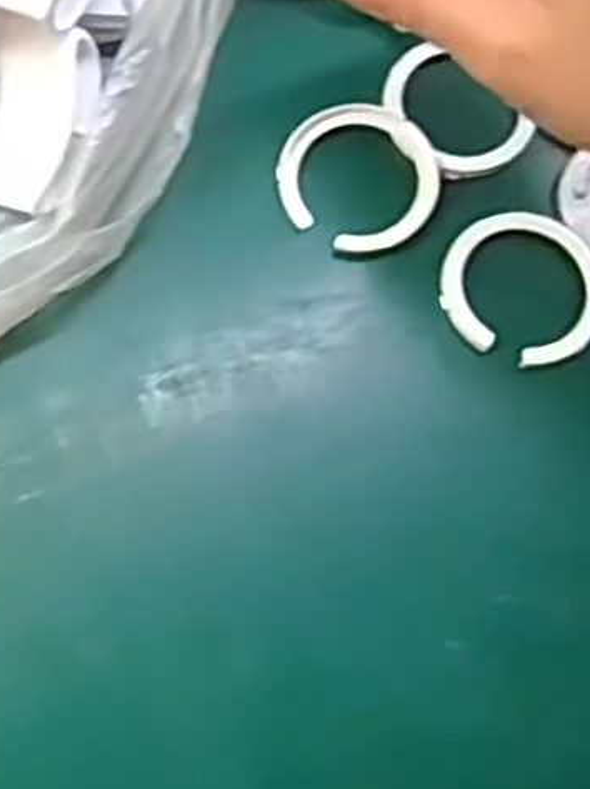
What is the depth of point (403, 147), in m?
0.360
